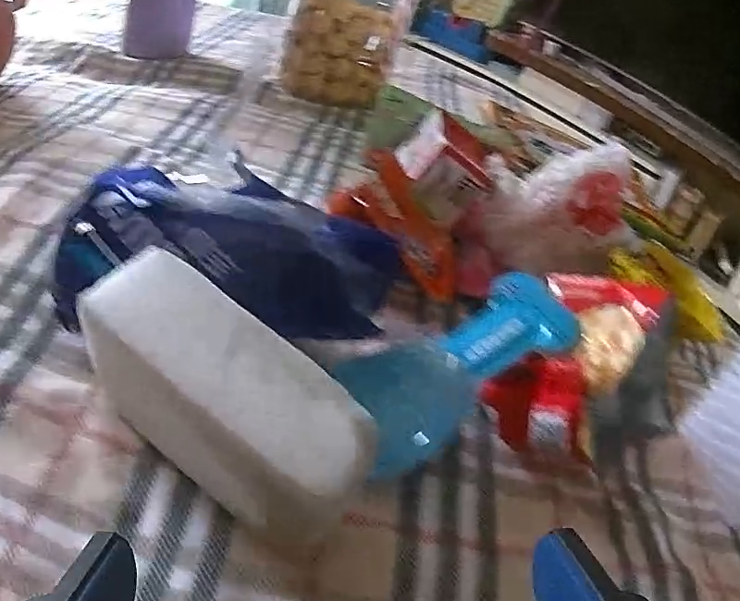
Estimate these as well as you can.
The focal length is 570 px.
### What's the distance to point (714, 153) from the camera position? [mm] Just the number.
1483

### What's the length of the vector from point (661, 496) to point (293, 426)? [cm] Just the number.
15.7

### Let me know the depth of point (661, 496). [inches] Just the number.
7.6

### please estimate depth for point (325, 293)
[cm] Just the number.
16.1

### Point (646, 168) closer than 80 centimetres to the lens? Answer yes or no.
no

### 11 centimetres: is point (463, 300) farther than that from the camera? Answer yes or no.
yes

